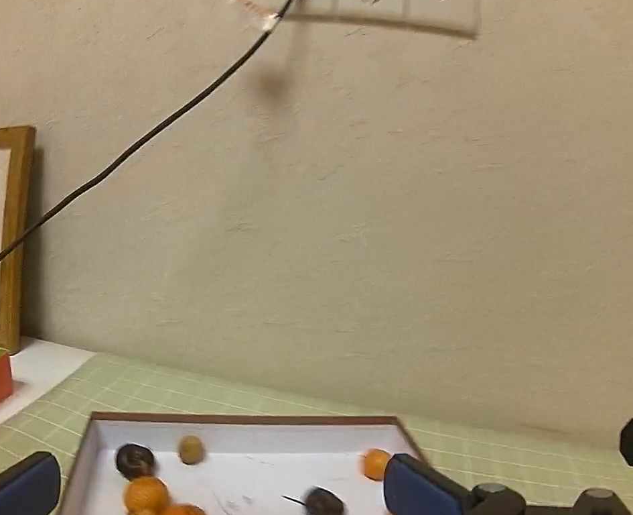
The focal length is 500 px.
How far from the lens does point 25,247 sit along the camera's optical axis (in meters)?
0.706

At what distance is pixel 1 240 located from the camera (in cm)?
63.8

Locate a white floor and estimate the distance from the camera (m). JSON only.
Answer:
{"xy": [270, 475], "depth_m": 0.465}

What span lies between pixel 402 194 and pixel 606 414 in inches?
16.75

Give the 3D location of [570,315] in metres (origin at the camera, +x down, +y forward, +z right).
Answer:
(0.062, 0.599, 0.340)

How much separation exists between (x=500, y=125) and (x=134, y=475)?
1.868ft

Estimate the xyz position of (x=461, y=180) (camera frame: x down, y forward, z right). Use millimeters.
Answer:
(-98, 597, 181)

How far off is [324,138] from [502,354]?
1.171 feet

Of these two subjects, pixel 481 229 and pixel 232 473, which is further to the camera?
pixel 481 229

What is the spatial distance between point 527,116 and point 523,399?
367 mm

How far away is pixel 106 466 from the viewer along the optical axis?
1.416 feet

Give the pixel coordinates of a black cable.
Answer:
[179,115]

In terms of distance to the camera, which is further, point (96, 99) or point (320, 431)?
point (96, 99)

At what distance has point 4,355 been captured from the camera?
0.513m

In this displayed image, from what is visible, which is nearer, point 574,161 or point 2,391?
point 2,391

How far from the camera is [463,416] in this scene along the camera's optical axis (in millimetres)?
642

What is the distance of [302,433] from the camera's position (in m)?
0.506

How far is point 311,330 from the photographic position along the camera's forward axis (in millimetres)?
657

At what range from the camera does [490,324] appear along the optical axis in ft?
2.031
